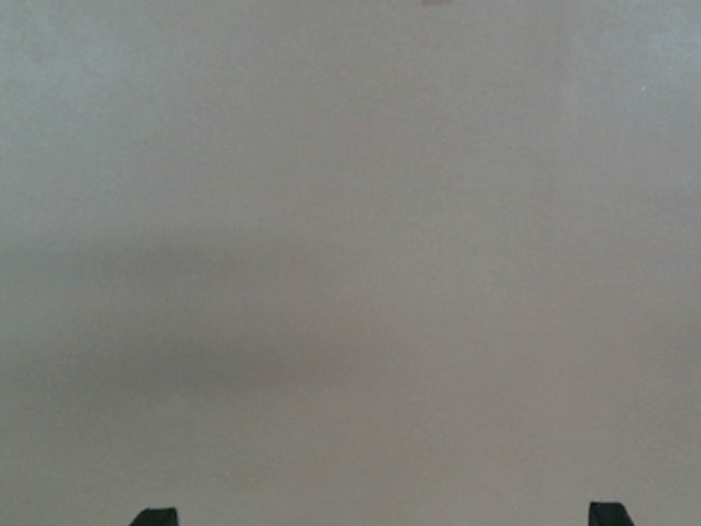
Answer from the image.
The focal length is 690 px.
| 3D distance between pixel (4, 362) and pixel (336, 452) | 286 millimetres |
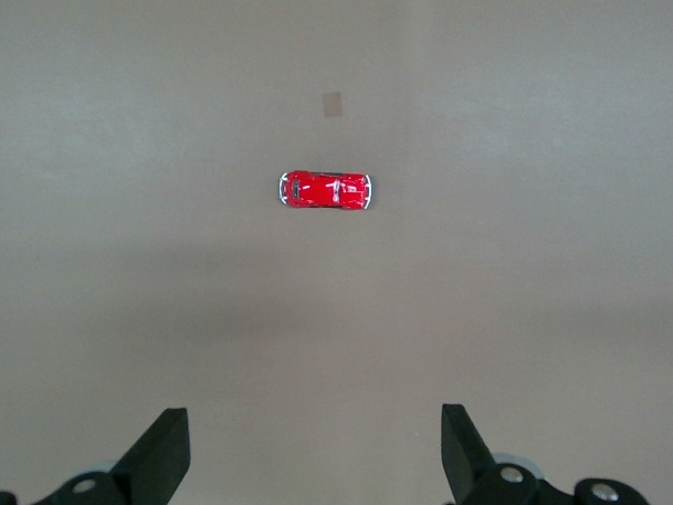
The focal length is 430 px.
| 3D distance between pixel (106, 305) and pixel (651, 72) | 775 millimetres |
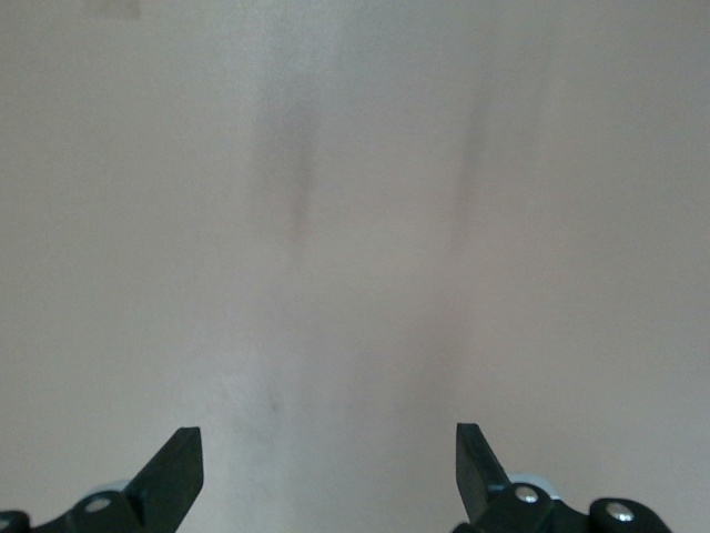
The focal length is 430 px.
| 3D distance between pixel (231, 49) and pixel (377, 421) | 238 millimetres |
